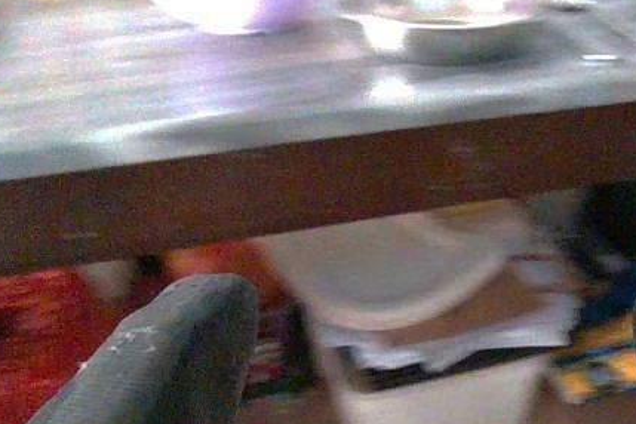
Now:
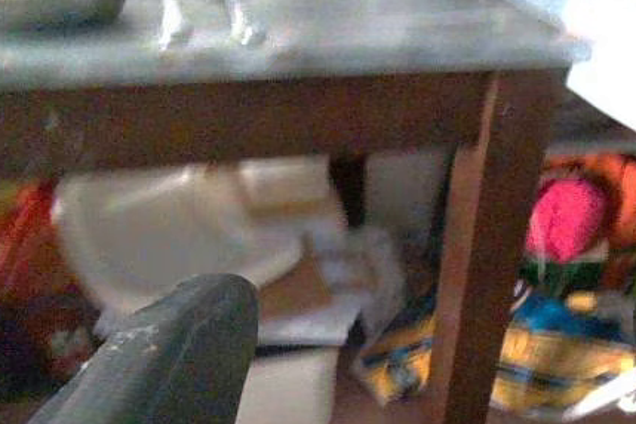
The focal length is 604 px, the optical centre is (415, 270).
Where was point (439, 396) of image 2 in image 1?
out of view
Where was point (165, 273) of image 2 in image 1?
[383, 282]
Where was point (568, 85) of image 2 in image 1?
out of view
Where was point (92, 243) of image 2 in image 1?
[302, 254]
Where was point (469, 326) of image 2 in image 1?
out of view
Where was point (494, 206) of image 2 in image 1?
out of view
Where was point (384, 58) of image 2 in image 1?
out of view
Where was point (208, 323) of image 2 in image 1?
on the gripper
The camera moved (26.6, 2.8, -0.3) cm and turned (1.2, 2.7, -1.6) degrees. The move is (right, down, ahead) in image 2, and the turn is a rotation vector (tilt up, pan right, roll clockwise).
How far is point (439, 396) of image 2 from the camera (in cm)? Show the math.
Same point in image 1: out of view, so can't triangulate
Depth by eye: about 73.8 cm
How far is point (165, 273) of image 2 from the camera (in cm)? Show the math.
Same point in image 1: (383, 282)
Lens distortion: small
Without the rotation = (383, 282) rotated by (-1.2, -2.7, 1.6) degrees = (354, 293)
Disparity in x = 354 - 165 = 189 px
Pixels from centre = 354 - 415 = -61 px
Depth = (focal length * move right - pixels from centre * move ahead) / disparity = (604 * 26.6 - (-61) * (-0.3)) / 189 = (16066.4 - 18.3) / 189 = 16048.1 / 189 = 84.9 cm
